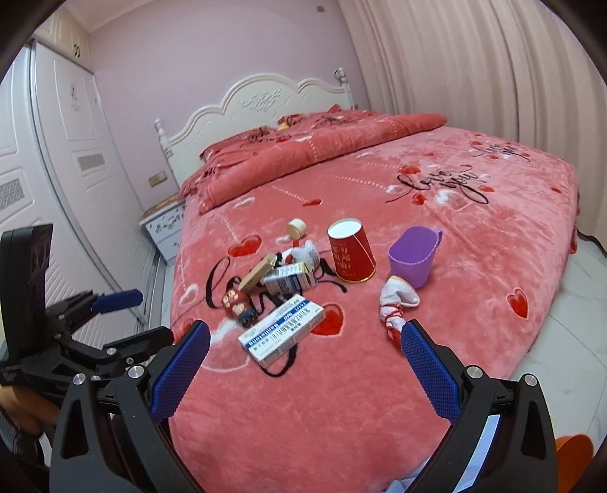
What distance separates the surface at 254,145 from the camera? 48.4 inches
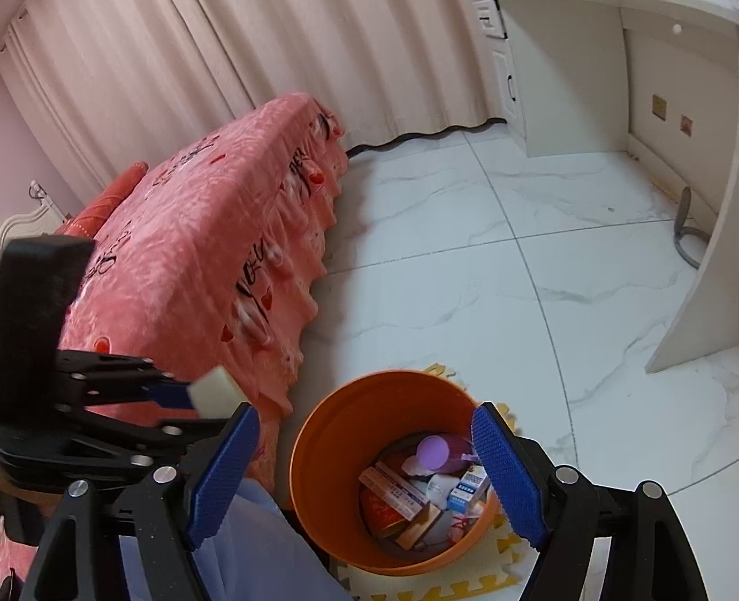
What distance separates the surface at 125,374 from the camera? 6.4 inches
